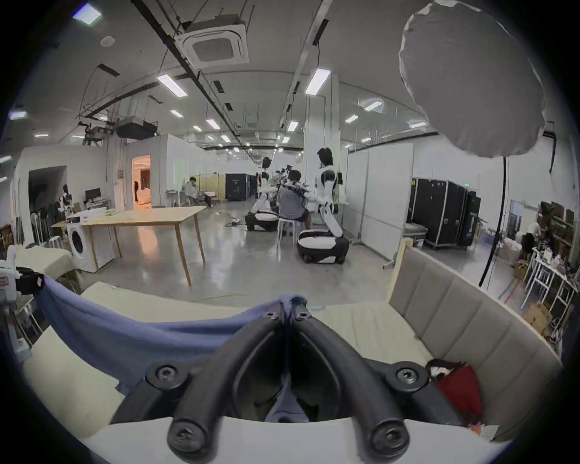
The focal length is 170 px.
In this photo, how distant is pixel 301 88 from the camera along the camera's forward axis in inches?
189.91

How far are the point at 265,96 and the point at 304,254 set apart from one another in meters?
6.75

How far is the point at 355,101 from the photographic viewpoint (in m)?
5.31

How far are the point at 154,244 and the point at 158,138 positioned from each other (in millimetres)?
4951

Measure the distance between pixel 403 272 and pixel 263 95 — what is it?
7600 mm

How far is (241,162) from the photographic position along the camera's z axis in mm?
6991

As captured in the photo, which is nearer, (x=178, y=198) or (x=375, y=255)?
(x=375, y=255)

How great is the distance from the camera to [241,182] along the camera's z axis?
7.03 metres

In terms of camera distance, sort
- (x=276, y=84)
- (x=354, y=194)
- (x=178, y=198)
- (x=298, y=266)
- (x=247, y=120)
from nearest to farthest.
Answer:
1. (x=298, y=266)
2. (x=354, y=194)
3. (x=276, y=84)
4. (x=178, y=198)
5. (x=247, y=120)

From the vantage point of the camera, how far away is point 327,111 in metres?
4.71

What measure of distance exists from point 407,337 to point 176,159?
7.97m

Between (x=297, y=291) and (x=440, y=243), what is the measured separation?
332.0 cm

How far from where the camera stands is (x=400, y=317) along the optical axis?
68.0 cm

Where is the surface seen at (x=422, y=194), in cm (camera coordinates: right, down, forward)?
(301.3, -84.8, 311.0)

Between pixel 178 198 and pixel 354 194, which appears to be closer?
pixel 354 194

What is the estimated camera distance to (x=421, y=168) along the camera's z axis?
5466 millimetres

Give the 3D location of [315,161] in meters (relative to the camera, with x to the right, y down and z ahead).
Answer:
(0.821, -2.286, 5.241)

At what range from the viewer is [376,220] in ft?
8.45

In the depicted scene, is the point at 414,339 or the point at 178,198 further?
the point at 178,198

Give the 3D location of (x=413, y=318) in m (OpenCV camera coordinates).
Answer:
(0.576, 0.404, 0.601)

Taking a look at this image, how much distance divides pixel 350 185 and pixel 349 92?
4.76 m

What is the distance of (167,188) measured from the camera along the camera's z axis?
532.2 centimetres

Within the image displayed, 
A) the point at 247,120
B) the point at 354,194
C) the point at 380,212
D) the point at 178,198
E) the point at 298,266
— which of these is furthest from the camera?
the point at 247,120
